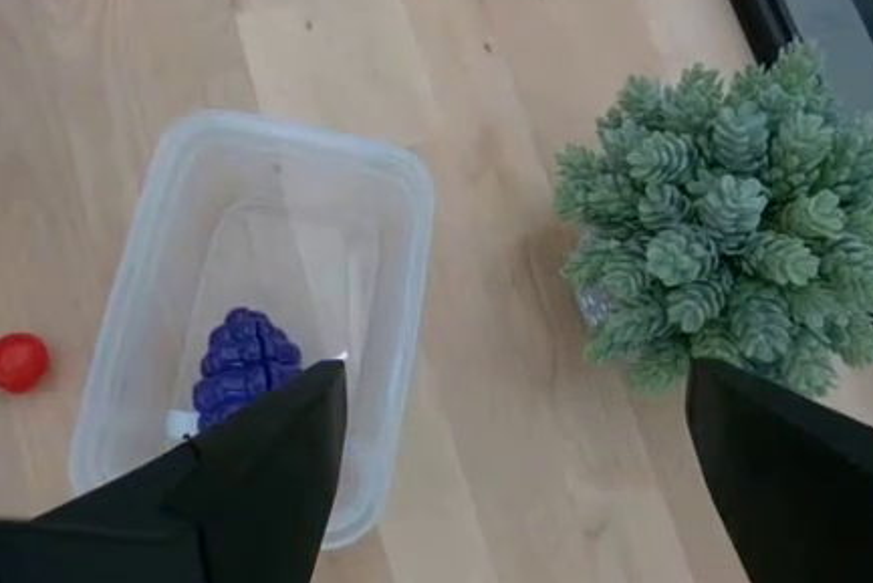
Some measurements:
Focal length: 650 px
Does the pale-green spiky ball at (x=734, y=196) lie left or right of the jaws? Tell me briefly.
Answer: Hmm, right.
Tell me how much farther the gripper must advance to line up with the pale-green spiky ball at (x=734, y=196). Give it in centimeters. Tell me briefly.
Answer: Approx. 11.8cm.
